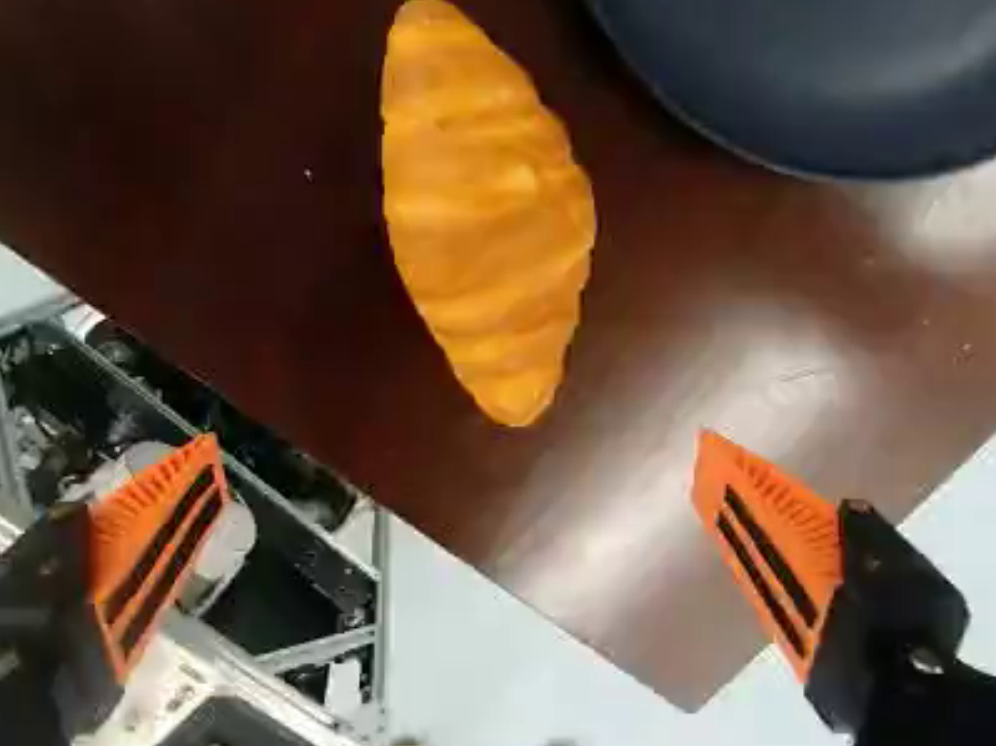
Determine the vector, in mm, from the camera's origin to the whole croissant, with components along x forward, y left, z up. Answer: (179, -9, 35)
